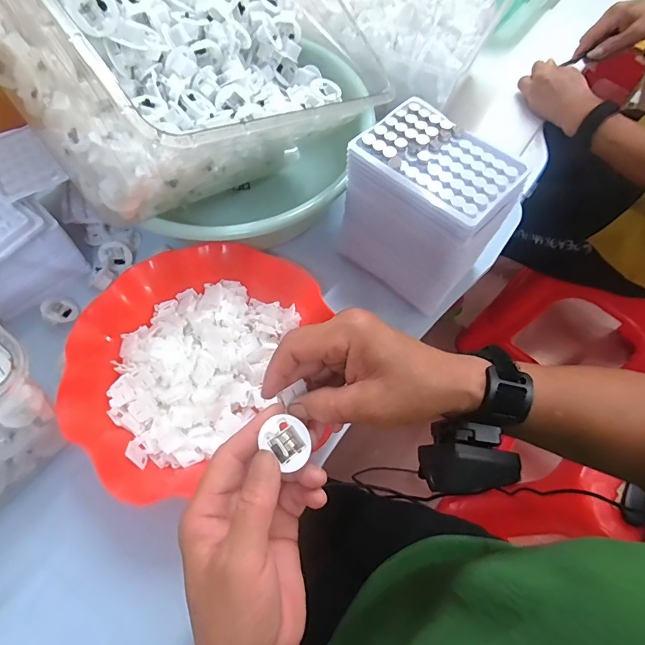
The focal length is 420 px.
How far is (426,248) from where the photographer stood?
1.218 feet

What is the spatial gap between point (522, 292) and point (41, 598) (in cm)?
92.5

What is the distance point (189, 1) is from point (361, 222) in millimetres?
260

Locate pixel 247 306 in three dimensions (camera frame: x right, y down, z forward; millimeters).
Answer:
(-73, -15, 407)

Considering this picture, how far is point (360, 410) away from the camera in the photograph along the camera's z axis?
0.783 ft

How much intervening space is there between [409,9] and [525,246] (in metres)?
0.448

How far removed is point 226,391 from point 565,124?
62.7cm

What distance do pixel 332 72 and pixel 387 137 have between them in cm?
15.4

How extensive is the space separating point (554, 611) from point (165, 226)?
1.264ft

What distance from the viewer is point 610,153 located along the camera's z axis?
23.20 inches

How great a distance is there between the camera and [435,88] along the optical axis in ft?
1.657

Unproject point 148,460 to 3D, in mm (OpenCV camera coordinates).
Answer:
(-137, 109, 329)

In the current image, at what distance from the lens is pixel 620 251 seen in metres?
0.665

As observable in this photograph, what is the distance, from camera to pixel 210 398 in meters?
0.372

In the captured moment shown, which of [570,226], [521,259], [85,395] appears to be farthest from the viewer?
[521,259]

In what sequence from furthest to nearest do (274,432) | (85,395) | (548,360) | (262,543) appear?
(548,360) → (85,395) → (274,432) → (262,543)

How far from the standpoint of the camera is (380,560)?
48.5cm

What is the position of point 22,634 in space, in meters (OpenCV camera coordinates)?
(-0.219, 0.227, 0.303)

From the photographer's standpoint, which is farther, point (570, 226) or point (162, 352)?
point (570, 226)

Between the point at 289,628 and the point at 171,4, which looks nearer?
the point at 289,628

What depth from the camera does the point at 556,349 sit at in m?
1.302

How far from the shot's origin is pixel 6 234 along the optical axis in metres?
0.358

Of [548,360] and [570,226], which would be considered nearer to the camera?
[570,226]
